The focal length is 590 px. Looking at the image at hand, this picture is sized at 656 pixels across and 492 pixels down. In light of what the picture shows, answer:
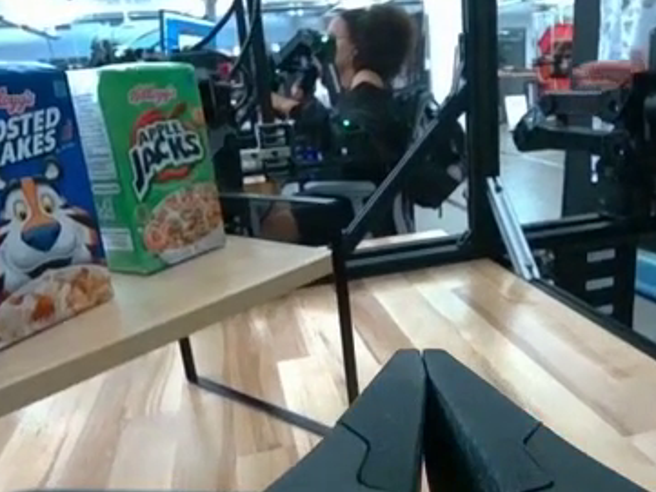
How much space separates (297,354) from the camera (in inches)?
23.24

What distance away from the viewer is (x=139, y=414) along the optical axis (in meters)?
0.509

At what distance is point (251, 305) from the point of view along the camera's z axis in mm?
341

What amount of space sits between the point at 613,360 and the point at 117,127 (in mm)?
439

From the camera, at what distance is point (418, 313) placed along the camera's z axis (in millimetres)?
661

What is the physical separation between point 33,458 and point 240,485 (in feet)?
0.590

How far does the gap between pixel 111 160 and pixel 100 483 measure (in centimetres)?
23.0

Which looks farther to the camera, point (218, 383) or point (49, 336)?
point (218, 383)

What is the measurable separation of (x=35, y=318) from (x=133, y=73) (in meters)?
0.157

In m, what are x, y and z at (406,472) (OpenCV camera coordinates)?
(0.008, 0.024, 0.061)

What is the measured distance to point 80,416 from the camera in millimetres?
518

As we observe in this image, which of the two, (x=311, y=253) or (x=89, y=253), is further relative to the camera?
(x=311, y=253)

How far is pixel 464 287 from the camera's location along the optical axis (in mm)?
723

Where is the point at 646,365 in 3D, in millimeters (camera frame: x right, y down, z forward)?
(276, 104, 484)

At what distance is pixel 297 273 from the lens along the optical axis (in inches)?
14.35

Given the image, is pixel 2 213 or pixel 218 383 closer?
pixel 2 213

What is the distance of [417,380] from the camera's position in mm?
88

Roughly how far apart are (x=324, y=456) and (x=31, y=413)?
554mm

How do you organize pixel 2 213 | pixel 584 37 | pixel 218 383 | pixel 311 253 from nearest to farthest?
pixel 2 213
pixel 311 253
pixel 218 383
pixel 584 37

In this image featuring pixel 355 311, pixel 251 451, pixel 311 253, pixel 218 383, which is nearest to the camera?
pixel 311 253

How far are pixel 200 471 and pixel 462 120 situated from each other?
1.809ft

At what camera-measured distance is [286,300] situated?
2.464 ft

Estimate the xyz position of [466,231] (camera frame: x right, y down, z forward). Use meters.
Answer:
(0.196, -0.020, 0.823)
